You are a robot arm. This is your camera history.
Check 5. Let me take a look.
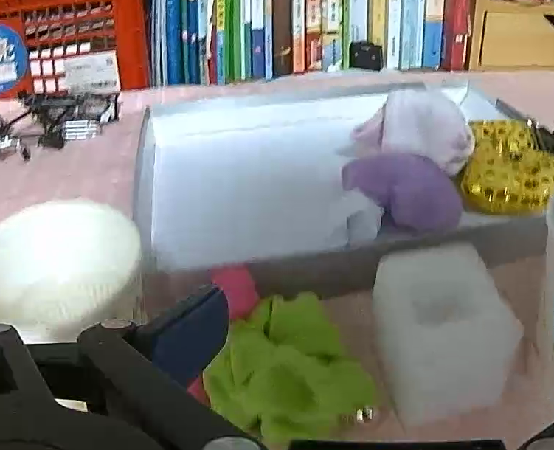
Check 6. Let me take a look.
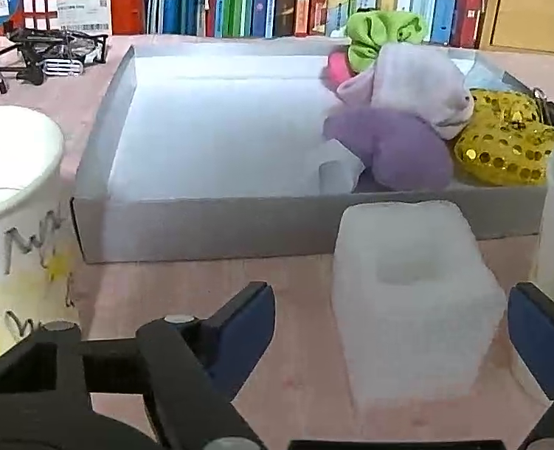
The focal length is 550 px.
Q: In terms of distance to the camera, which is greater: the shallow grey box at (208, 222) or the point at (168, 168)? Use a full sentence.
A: For the shallow grey box at (208, 222) versus the point at (168, 168), the deeper object is the point at (168, 168).
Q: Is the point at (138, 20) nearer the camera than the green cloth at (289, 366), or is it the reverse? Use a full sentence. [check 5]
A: Between the green cloth at (289, 366) and the point at (138, 20), the nearer to the camera turns out to be the green cloth at (289, 366).
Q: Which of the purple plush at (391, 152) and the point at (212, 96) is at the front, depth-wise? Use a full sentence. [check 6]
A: When the purple plush at (391, 152) and the point at (212, 96) are compared by distance to the camera, the closer is the purple plush at (391, 152).
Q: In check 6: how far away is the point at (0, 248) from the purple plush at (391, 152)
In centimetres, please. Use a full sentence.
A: Measured point to point, the purple plush at (391, 152) and the point at (0, 248) are 20.4 centimeters apart.
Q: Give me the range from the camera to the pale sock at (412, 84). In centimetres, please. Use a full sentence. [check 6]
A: The distance from the camera to the pale sock at (412, 84) is 31.5 centimeters.
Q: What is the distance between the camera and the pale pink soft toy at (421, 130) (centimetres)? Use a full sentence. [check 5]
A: The distance between the lens and the pale pink soft toy at (421, 130) is 35.1 centimeters.
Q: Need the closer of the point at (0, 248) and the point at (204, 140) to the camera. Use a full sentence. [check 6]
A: Measured from the camera, the closer of the point at (0, 248) and the point at (204, 140) is the point at (0, 248).
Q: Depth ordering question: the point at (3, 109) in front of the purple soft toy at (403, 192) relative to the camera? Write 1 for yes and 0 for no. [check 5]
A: 0
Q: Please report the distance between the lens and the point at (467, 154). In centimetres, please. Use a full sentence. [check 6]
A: The estimated depth of the point at (467, 154) from the camera is 29.4 centimeters.
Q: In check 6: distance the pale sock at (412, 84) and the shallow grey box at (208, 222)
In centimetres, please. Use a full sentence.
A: The actual distance between the pale sock at (412, 84) and the shallow grey box at (208, 222) is close to 15.5 centimeters.
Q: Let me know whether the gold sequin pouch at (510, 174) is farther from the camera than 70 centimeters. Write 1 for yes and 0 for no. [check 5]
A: 0
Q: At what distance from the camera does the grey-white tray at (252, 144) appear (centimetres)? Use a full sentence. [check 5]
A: Measured from the camera, the grey-white tray at (252, 144) is 45.0 centimeters away.
